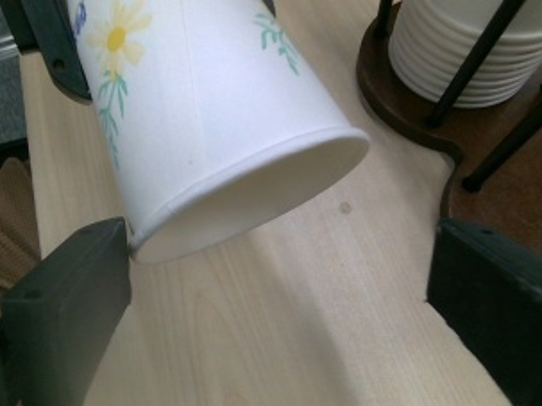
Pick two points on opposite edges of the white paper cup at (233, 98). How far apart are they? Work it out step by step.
True size ≈ 5.0 cm
Edge pixels: (106, 133), (315, 77)
Apparent size = √((315 − 106)² + (133 − 77)²) = 216 px
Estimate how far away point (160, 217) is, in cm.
7.7
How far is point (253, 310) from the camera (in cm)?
17.4
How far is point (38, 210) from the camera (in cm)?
19.9
